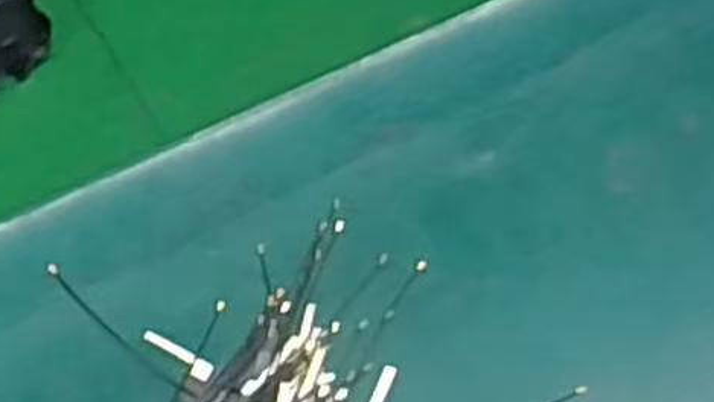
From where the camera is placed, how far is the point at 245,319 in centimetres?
39.9

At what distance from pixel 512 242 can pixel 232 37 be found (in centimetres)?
15.3

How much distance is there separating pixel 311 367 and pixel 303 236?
5.5 centimetres

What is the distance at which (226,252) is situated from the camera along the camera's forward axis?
413mm

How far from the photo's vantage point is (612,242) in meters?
0.43

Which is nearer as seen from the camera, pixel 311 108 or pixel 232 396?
pixel 232 396

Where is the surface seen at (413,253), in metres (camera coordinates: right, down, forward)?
(0.021, 0.020, 0.419)

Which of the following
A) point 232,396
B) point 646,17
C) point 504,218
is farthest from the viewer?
point 646,17

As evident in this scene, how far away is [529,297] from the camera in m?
0.41

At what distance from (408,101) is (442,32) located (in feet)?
0.12

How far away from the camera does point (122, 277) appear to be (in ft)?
1.33

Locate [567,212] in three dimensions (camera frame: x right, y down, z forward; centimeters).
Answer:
(8.2, 0.4, 43.6)

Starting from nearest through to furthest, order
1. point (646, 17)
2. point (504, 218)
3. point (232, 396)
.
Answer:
point (232, 396) < point (504, 218) < point (646, 17)

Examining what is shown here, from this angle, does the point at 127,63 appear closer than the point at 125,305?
No

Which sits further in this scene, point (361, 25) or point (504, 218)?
point (361, 25)

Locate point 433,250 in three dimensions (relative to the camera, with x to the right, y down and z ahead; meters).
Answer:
(0.029, 0.019, 0.421)

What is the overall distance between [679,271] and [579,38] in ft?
0.37

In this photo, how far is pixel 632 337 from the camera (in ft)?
1.34

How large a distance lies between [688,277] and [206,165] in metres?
0.19

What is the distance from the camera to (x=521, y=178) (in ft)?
1.45

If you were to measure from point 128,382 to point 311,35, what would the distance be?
18.1cm

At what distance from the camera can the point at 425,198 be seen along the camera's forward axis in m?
0.43

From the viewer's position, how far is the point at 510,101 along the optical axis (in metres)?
0.46
